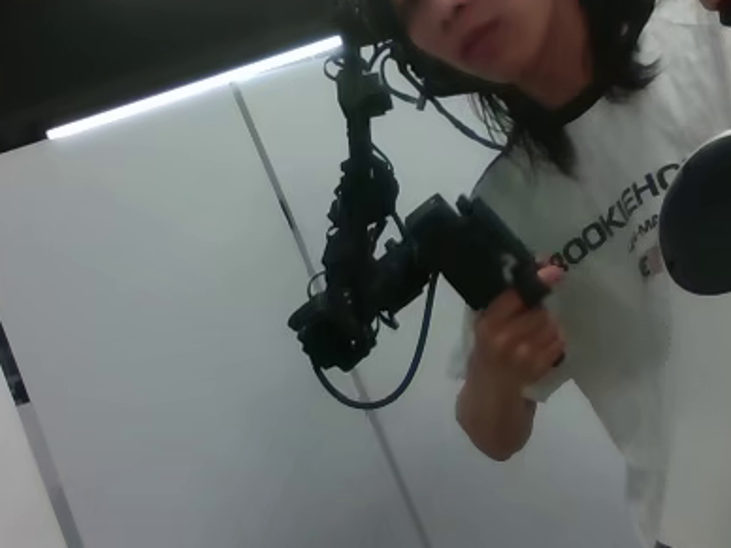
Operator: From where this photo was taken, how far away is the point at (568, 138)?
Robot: Close to 1.08 m.
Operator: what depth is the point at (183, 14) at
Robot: I'd say 4.81 m.
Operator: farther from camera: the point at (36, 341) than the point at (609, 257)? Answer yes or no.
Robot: Yes.
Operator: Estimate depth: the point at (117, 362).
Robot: The camera is 1.44 m from the point at (117, 362).
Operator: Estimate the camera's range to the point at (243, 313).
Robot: Somewhere near 1.50 m.
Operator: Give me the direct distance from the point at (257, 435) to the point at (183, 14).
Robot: About 3.65 m apart.
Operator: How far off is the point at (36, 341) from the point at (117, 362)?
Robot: Estimated: 0.10 m.
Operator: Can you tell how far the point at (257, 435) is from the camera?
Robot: That's 1.46 m.
